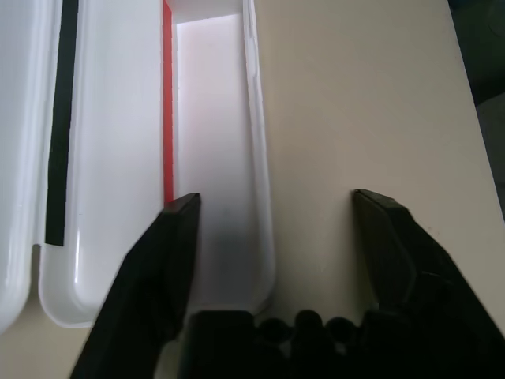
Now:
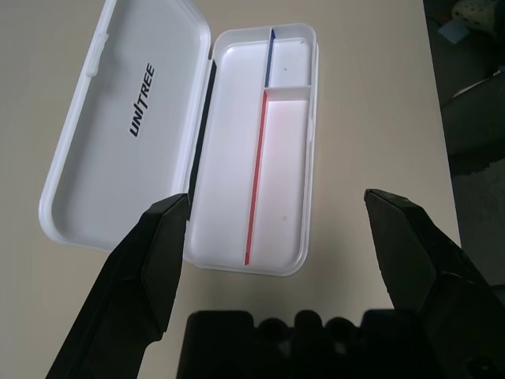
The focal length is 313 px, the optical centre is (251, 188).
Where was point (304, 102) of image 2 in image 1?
[233, 17]
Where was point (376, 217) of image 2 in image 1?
on the gripper
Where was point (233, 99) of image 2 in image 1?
[115, 22]
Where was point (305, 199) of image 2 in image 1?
[259, 174]
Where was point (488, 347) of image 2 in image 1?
on the gripper
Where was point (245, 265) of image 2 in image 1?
hidden
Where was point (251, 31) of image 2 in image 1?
out of view
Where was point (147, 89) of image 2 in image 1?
out of view
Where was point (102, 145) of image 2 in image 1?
out of view
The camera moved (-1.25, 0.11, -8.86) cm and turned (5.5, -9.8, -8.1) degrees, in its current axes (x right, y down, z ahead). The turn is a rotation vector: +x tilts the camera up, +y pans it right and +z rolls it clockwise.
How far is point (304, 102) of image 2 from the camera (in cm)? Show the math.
In image 1: (233, 17)
Lens distortion: small
Corrected for the turn = (233, 17) rotated by (-5.5, 9.8, 8.1) degrees = (308, 55)
Disparity in y = 55 - 102 = -47 px
Pixels from centre = 55 - 188 = -133 px
Depth = (focal length * move down - pixels from centre * move ahead) / disparity = (313 * 0.11 - (-133) * (-8.86)) / (-47) = (34.43 - 1178.38) / (-47) = -1143.95 / (-47) = 24.3 cm
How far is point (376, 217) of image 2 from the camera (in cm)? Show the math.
In image 1: it moves with the camera, so can't triangulate
Depth ≈ 11.2 cm
